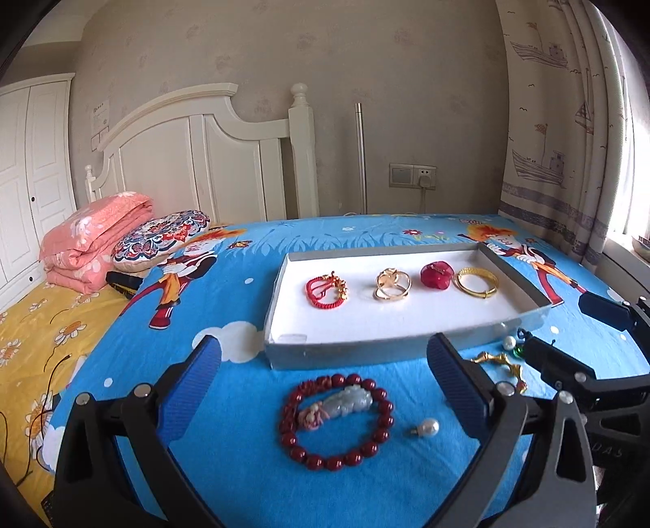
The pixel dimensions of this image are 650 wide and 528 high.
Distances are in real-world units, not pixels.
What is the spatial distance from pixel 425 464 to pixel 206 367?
0.14m

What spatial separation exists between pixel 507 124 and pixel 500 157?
0.472 ft

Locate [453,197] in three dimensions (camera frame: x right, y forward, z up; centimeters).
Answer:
(48.3, 81.9, 26.1)

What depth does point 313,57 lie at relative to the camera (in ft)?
2.21

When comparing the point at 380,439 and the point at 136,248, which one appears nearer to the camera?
the point at 380,439

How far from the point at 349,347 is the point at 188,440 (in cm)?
14.4

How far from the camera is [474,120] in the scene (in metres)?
0.67

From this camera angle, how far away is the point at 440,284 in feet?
0.89

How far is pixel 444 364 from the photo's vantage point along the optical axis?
9.0 centimetres

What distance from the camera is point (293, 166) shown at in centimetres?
85.0

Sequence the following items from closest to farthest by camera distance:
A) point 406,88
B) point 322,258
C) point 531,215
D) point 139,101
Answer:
point 322,258 < point 531,215 < point 406,88 < point 139,101

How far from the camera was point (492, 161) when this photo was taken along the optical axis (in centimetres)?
71.9

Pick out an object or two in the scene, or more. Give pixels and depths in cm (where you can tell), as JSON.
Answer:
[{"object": "folded pink quilt", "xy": [98, 240]}, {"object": "white headboard", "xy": [191, 154], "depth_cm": 86.6}, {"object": "loose pearl", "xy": [429, 427], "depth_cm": 12.7}, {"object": "red bead bracelet", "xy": [336, 423]}, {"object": "patterned cushion", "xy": [161, 238], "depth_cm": 60.3}, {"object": "blue bedsheet", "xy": [211, 309], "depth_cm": 27.7}]

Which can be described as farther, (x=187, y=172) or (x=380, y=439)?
(x=187, y=172)

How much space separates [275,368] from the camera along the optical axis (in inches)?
7.58

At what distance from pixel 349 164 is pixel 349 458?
34.39 inches

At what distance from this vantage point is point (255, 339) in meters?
0.23

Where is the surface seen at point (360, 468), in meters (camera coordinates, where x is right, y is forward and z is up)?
(0.022, 0.116, -0.124)
